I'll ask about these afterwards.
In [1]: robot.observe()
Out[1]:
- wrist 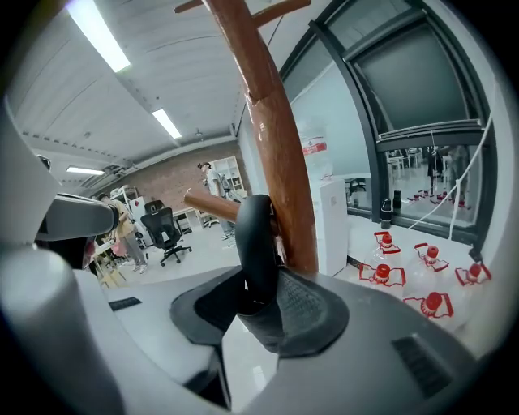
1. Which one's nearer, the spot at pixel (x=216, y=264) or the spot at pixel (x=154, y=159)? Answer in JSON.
{"estimate": "spot at pixel (x=216, y=264)"}
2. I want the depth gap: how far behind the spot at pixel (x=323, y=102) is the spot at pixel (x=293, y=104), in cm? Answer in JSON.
{"estimate_cm": 44}
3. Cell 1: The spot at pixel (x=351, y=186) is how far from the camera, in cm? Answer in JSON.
{"estimate_cm": 129}
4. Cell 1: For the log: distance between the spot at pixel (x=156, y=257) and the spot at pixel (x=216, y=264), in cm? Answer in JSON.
{"estimate_cm": 181}
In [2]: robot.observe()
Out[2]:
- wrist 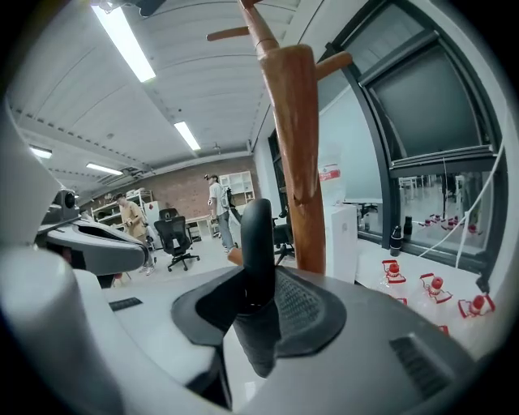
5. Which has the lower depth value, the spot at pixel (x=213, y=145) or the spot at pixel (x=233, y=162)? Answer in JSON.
{"estimate": "spot at pixel (x=213, y=145)"}
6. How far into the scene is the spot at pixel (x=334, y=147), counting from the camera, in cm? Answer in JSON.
{"estimate_cm": 76}
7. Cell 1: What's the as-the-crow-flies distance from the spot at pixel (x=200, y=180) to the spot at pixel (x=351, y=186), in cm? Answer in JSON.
{"estimate_cm": 403}
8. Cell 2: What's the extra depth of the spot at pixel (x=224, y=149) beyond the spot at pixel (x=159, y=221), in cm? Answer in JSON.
{"estimate_cm": 227}
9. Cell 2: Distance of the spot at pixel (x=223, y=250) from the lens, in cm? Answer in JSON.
{"estimate_cm": 268}
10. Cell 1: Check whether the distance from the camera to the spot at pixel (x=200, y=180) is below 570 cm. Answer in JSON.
{"estimate": true}
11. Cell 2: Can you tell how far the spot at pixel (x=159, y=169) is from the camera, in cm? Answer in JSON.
{"estimate_cm": 331}
